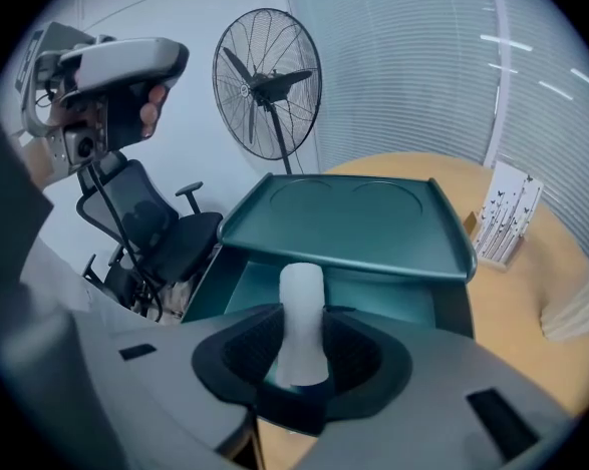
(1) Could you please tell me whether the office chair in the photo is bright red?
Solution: No, the chair is black.
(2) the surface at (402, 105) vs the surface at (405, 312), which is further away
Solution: The surface at (402, 105)
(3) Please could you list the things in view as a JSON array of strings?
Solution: ["gripper", "white cylindrical object", "teal container", "round wooden table", "black fan", "black office chair", "window blinds", "white card with a dark pattern", "hand holding a grey device"]
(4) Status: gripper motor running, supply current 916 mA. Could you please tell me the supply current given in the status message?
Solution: 916 mA
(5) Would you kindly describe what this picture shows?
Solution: A gripper holds a white cylindrical object in front of a teal container on a round wooden table, with a black fan, an office chair and window blinds in the background.
